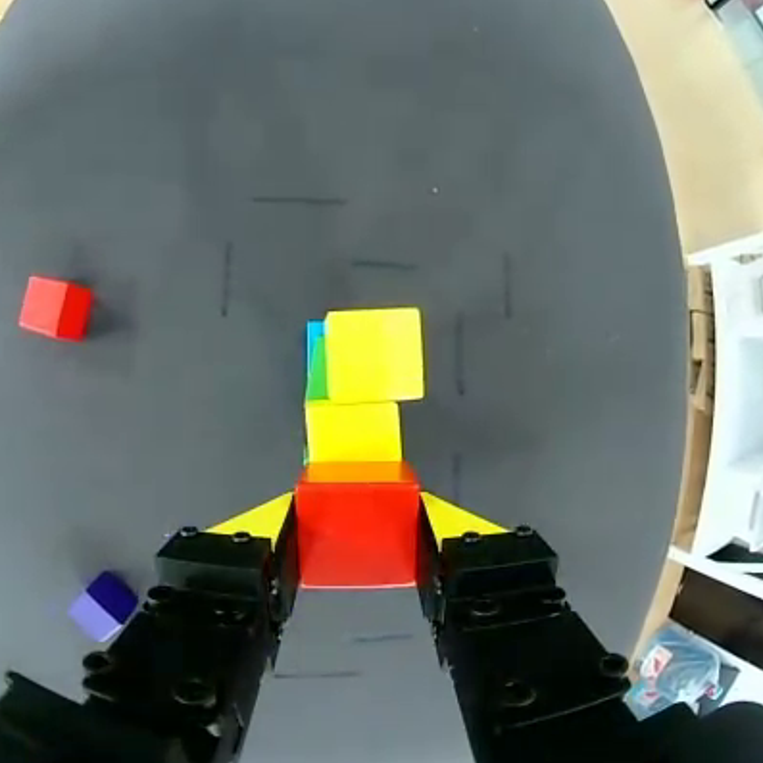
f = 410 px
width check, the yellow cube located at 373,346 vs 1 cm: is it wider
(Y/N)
Y

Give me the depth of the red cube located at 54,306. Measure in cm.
16.3 cm

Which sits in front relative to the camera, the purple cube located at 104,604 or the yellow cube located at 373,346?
the yellow cube

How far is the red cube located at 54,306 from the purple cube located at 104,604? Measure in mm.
168 mm

